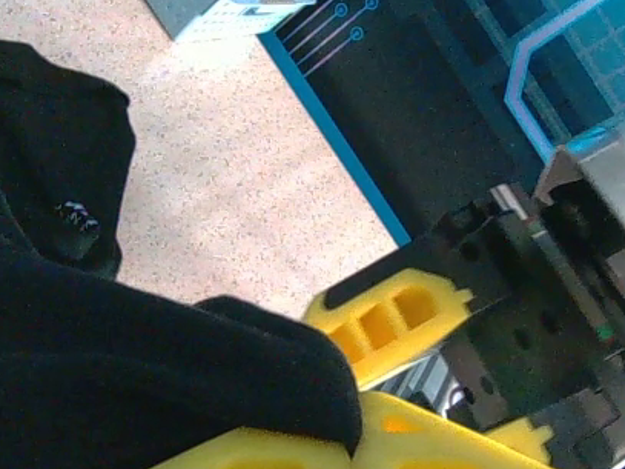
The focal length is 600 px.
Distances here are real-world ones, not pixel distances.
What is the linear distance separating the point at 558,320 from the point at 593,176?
59 millimetres

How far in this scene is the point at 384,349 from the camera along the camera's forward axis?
0.526 ft

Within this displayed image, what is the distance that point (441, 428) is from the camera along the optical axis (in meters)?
0.08

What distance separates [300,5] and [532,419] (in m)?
0.64

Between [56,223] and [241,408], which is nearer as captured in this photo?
[241,408]

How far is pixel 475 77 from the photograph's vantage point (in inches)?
27.91

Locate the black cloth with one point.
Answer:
(85, 360)

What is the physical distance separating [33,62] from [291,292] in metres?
0.29

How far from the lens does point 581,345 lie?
0.516 ft

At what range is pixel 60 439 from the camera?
87 millimetres

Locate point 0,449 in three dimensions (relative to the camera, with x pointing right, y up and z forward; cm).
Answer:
(-4.5, -3.1, 8.9)

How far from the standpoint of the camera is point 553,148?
2.281 ft

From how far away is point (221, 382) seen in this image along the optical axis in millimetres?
81

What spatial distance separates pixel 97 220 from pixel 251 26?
37.6 cm

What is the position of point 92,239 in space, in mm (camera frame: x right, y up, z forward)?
(-138, -3, 384)

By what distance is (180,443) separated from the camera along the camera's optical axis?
3.30 inches

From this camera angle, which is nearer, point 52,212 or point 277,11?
point 52,212
